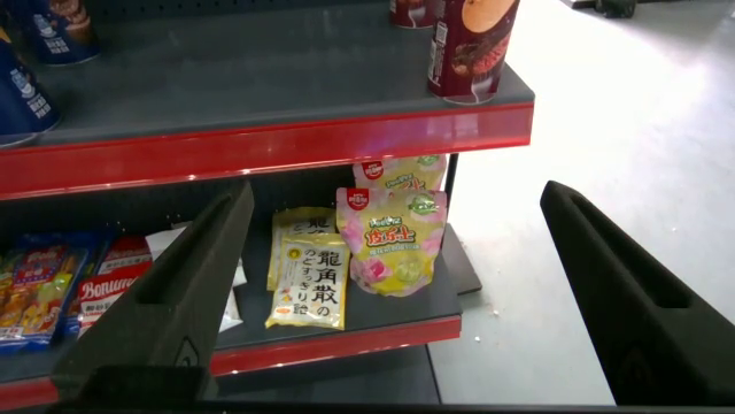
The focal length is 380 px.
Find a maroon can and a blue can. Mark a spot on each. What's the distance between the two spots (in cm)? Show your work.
Maroon can: pixel (473, 27), depth ≈ 28.7 cm
Blue can: pixel (29, 114), depth ≈ 29.7 cm
Offset across the image ≈ 35.1 cm
Depth offset = 29.7 − 28.7 = 1.0 cm
Distance = √(offset across the image² + depth offset²) = √(35.1² + 1.0²) = 35.1 cm
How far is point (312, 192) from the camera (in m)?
0.802
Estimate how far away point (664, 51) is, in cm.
230.4
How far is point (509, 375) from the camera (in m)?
1.098
